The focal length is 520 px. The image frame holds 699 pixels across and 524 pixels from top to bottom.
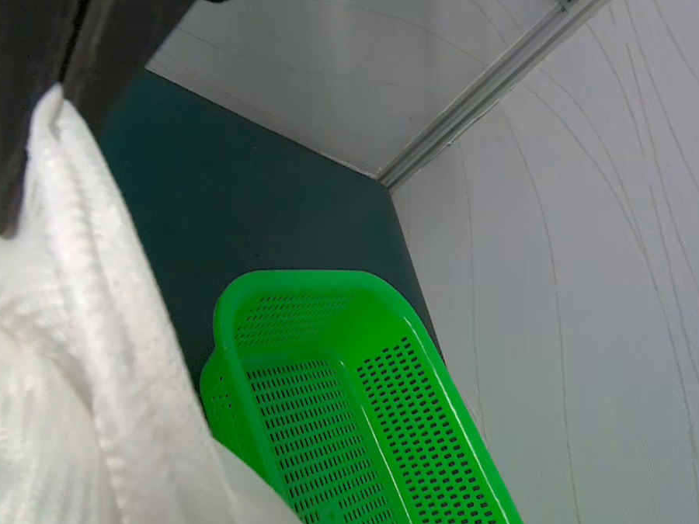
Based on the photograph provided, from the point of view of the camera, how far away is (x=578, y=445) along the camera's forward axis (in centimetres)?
66.1

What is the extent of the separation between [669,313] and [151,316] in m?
0.659

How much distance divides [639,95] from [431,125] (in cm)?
26.6

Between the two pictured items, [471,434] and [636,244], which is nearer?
[471,434]

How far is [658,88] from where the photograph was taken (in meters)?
0.706

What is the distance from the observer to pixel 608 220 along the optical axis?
70.2 cm

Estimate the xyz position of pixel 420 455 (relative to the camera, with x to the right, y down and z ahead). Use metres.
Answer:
(0.067, 0.184, 0.557)

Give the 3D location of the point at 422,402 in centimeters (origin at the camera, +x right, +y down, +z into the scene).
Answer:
(6.9, 13.4, 56.3)

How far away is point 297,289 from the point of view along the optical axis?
0.491m

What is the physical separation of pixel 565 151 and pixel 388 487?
0.474 m

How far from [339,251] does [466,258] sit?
0.191 metres

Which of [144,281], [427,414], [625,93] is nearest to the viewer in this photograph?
[144,281]

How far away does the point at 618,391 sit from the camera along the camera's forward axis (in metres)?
0.647

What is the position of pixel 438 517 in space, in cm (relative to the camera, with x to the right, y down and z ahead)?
(8.2, 23.4, 54.1)

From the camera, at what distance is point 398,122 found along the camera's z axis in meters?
0.846

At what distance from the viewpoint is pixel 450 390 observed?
55.4 centimetres

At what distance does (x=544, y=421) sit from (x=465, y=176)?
35.7 cm

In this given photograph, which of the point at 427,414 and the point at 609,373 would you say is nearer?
the point at 427,414

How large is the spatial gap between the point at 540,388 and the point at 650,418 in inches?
4.57

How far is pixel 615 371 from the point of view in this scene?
25.71 inches

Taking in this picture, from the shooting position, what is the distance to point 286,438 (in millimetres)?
508

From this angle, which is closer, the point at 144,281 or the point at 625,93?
the point at 144,281

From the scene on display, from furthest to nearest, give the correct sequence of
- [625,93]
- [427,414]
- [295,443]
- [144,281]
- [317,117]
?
1. [317,117]
2. [625,93]
3. [427,414]
4. [295,443]
5. [144,281]
